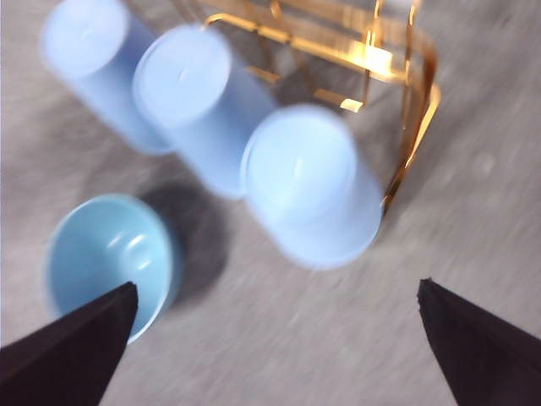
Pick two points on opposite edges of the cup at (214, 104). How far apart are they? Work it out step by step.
True span ≈ 6.2 cm
Opposite edges: (170, 143), (249, 74)
Span in the image = sqrt((249 - 170)^2 + (143 - 74)^2) = 105 px
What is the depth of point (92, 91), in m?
0.24
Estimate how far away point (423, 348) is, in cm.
29.0
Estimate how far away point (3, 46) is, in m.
0.46
